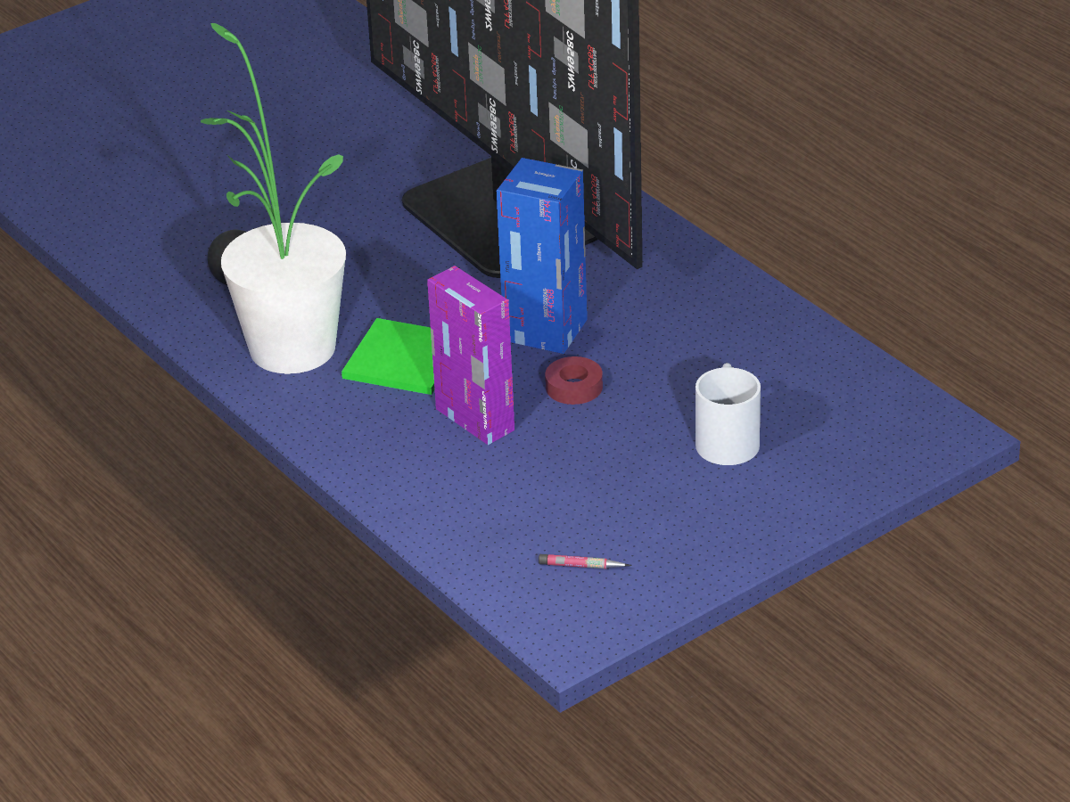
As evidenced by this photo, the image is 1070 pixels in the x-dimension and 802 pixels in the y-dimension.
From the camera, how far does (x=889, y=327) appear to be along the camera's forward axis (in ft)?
15.27

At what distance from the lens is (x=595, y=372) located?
332.7 centimetres

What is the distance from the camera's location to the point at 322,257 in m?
3.34

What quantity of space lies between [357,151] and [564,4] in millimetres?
538

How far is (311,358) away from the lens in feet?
11.06

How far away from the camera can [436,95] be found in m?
3.63

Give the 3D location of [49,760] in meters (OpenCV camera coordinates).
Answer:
(-0.638, 0.473, 3.944)

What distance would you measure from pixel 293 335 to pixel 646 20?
2.24 metres

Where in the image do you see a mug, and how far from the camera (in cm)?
[728, 415], 317.8 cm

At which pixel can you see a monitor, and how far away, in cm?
[522,107], 345.8 cm

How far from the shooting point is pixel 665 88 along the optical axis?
17.206ft

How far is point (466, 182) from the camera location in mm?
3663

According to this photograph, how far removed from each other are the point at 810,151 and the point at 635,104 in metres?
1.86

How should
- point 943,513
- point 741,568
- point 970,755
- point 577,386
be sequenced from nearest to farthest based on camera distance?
point 741,568 → point 577,386 → point 970,755 → point 943,513

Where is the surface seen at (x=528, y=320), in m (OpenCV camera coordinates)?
(-0.008, -0.091, 3.381)

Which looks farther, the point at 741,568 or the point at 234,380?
the point at 234,380

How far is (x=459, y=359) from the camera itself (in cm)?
322.8

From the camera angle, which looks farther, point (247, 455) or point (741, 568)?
point (247, 455)

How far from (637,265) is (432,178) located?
0.42m
